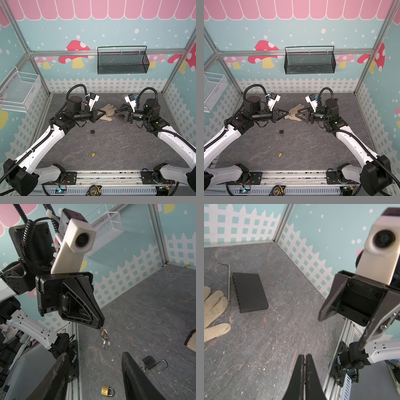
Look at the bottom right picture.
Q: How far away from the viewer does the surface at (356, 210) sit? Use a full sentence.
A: The distance between the lens and the surface at (356, 210) is 20.0 inches.
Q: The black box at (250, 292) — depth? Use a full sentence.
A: From the lens, the black box at (250, 292) is about 16.9 inches away.
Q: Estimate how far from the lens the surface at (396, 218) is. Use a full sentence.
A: Measured from the camera, the surface at (396, 218) is 4.2 inches away.
